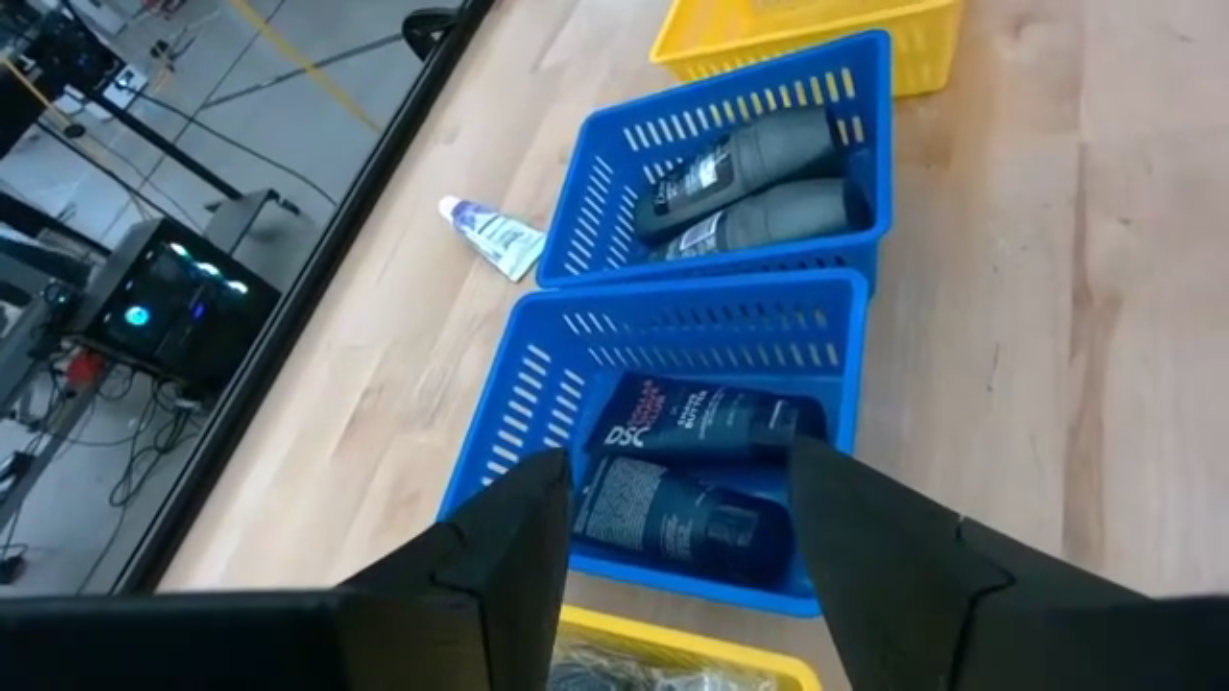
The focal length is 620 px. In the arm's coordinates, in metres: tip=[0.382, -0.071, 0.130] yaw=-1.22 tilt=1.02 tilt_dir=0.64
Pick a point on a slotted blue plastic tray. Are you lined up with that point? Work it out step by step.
Slotted blue plastic tray: at (650, 133)
Spot straight below the gripper: (818, 615)
Gap right in the image ≈ -0.038 m
Gap up in the image ≈ 0.231 m
Image right, in the arm's axes = (cos(yaw), sin(yaw)) = (cos(-1.22), sin(-1.22)) = (0.344, -0.939)
Image up, in the arm's axes = (-sin(yaw), cos(yaw)) = (0.939, 0.344)
Move = gap right * image right + gap up * image up = -0.038 * (0.344, -0.939) + 0.231 * (0.939, 0.344) = (0.204, 0.115) m
Target = tip + move = (0.382, -0.071) + (0.204, 0.115) = (0.586, 0.044) m
Distance to move = sqrt(0.204^2 + 0.115^2) = 0.234 m
Lined up (within 0.02 m)? 0.234 >= 0.02, so no
